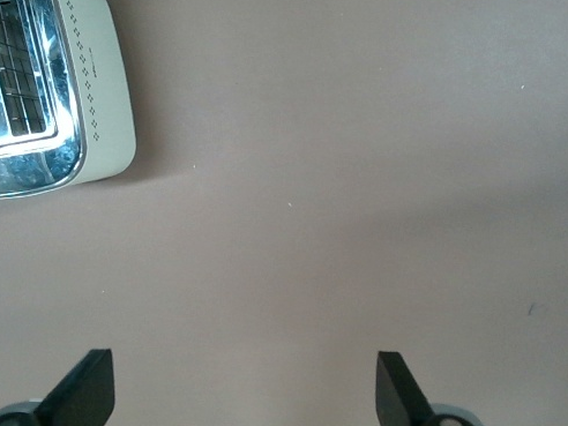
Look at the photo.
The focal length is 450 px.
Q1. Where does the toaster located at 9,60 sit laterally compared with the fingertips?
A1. 25.3 cm to the left, approximately.

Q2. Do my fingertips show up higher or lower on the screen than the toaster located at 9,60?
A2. In the photo, the fingertips appear lower than the toaster located at 9,60.

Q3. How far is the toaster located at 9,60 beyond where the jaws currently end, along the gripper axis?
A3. Around 29.7 cm to go.

